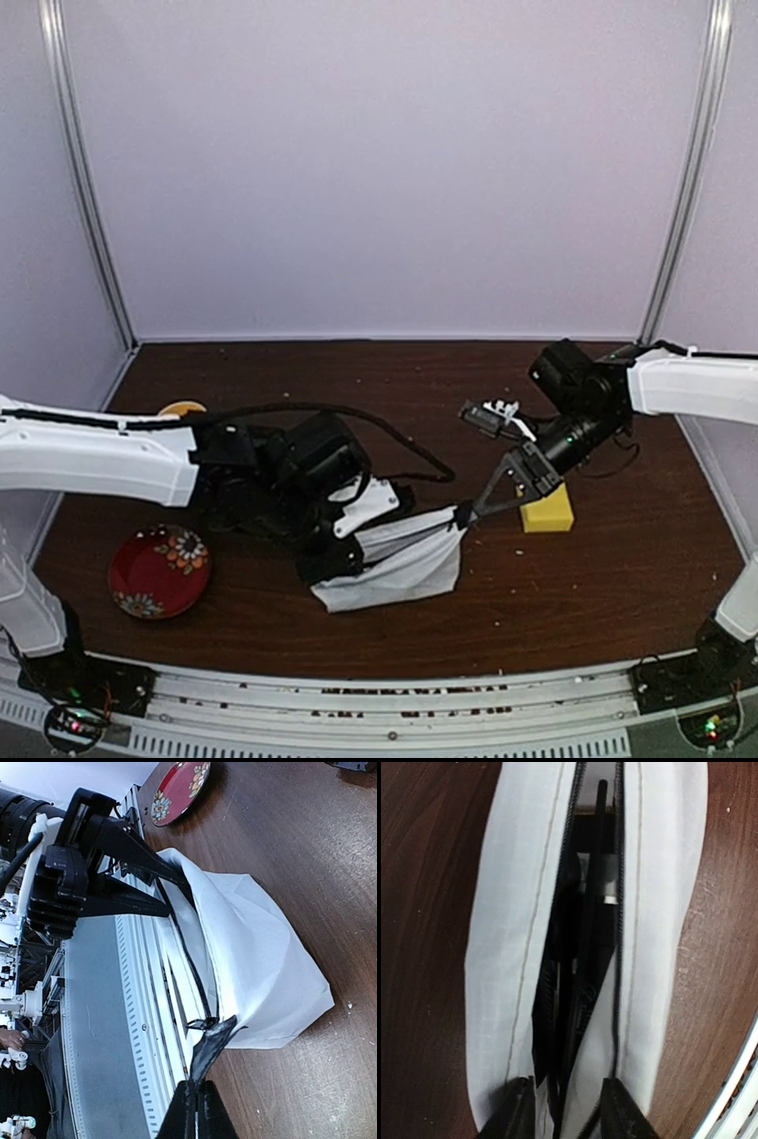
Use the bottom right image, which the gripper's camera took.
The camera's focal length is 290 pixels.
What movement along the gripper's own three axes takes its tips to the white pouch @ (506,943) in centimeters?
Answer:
1.7 left / 5.5 up / 0.6 forward
